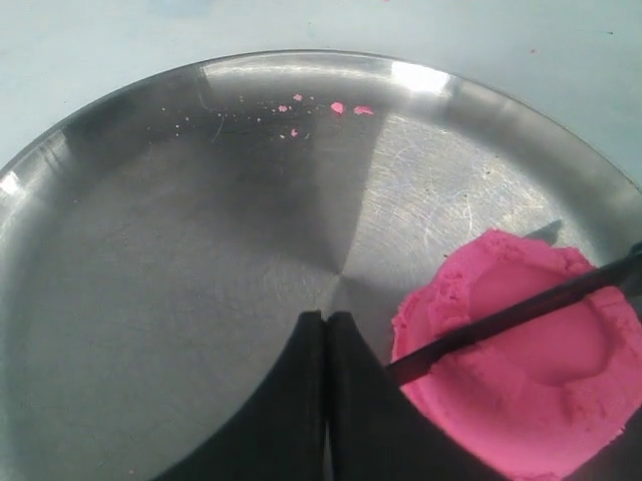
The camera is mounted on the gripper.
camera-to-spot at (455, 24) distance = 33 centimetres
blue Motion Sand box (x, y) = Can't see any blue Motion Sand box
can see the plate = Yep
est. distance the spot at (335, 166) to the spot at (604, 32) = 23 centimetres
